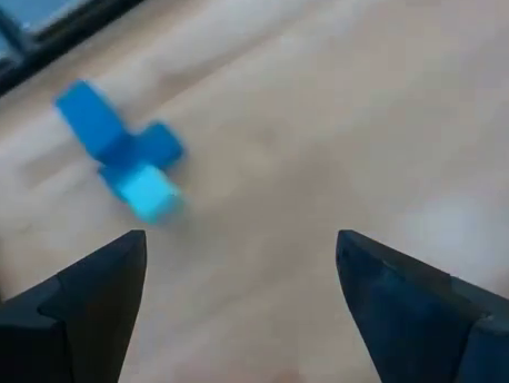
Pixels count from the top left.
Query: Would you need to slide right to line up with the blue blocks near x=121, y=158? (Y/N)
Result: N
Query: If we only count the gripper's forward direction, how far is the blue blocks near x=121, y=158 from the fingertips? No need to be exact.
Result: It's 6 inches.
